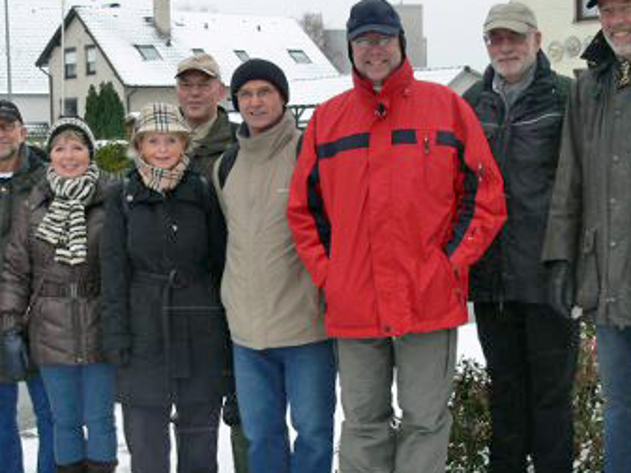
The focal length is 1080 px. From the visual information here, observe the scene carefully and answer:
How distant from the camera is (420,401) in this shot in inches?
178

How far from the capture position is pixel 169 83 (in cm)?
4494

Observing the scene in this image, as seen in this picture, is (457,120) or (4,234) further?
(4,234)

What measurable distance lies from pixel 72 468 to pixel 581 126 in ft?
9.64

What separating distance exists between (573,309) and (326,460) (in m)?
1.34

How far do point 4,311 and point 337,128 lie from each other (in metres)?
1.98

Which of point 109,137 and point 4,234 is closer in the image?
point 4,234

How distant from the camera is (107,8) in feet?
158

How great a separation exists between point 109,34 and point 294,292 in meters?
43.4

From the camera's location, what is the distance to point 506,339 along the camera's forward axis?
16.0ft

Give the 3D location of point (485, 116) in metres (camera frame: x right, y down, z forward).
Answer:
(0.75, -0.53, 4.88)

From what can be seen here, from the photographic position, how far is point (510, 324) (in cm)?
487

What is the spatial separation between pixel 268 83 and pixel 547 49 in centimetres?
2653

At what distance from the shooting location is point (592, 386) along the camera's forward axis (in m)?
5.68

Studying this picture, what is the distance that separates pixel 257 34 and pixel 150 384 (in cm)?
4794

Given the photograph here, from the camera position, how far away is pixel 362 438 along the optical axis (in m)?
4.63

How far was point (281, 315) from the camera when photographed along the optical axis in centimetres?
474

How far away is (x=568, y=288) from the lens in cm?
446

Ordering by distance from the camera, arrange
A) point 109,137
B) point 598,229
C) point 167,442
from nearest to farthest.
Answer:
point 598,229 → point 167,442 → point 109,137

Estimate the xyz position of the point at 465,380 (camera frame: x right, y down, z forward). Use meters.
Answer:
(0.75, 0.73, 5.52)

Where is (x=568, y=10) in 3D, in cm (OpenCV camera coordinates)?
(695, -624, 3066)

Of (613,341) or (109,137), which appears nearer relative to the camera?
(613,341)

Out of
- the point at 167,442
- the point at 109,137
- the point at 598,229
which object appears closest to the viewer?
the point at 598,229
